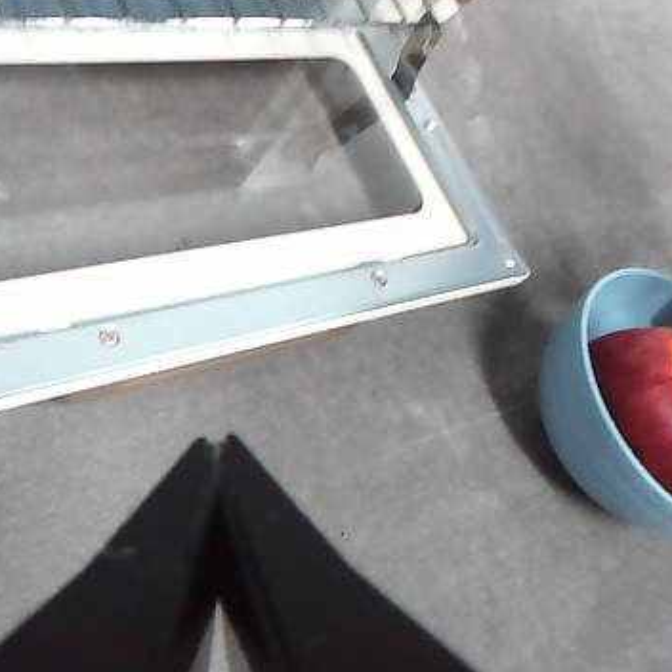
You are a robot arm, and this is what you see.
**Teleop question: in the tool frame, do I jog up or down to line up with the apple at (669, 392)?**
down

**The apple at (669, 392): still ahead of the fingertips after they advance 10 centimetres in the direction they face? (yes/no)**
yes

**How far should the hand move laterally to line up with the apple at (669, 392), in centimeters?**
18.5 to the right

